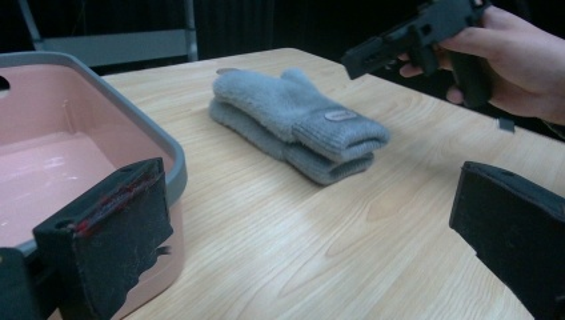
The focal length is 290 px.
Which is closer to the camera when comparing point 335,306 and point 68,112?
point 335,306

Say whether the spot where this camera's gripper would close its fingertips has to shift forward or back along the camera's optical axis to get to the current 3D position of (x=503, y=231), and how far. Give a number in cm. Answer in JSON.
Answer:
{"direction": "back", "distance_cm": 4.1}

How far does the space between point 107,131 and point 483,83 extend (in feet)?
1.199

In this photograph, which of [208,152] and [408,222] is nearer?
[408,222]

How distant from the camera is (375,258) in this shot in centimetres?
22.6

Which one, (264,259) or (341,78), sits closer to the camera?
(264,259)

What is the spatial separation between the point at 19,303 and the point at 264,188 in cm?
24.0

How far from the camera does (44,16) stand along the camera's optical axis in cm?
144.0

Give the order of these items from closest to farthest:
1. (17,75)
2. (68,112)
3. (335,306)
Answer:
(335,306), (17,75), (68,112)

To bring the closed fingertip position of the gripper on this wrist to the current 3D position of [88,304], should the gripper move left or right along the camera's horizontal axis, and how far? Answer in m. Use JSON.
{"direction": "left", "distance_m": 0.047}

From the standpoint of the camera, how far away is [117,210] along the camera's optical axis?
6.4 centimetres

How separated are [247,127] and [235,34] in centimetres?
205.8

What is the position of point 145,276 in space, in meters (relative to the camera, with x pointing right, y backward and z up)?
(-0.079, -0.166, -0.067)

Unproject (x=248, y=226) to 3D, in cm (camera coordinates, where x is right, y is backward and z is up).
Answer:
(-2.9, -24.3, -5.5)

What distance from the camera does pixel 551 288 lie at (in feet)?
0.204

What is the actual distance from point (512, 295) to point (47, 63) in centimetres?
45.4

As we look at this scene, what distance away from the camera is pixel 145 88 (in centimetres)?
45.9

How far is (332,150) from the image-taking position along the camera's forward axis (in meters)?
0.251

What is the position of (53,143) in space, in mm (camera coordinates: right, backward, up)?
(-248, -310, 18)

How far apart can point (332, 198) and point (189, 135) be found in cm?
18.9

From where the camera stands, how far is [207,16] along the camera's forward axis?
6.461ft

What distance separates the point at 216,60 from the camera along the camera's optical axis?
606 millimetres

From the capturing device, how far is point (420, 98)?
52.7 centimetres

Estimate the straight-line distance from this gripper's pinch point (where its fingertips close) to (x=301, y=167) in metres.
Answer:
0.180

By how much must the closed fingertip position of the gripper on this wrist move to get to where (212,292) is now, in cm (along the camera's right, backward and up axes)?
(-5.6, -7.8, -8.0)

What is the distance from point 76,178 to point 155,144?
139 millimetres

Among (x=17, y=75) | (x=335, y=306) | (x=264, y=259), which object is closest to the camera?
(x=335, y=306)
